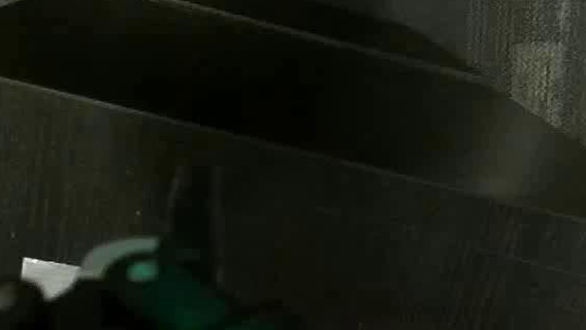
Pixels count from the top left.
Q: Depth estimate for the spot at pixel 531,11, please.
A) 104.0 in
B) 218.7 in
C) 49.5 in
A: C
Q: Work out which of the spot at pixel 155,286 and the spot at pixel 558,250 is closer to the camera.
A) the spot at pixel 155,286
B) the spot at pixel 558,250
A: A
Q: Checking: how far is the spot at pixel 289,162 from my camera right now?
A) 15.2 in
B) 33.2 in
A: A
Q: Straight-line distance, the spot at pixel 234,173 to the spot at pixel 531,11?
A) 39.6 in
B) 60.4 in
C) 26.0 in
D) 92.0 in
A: A
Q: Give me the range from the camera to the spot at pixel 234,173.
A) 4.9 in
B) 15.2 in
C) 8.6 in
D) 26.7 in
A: B
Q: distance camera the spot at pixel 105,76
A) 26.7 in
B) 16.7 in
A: B
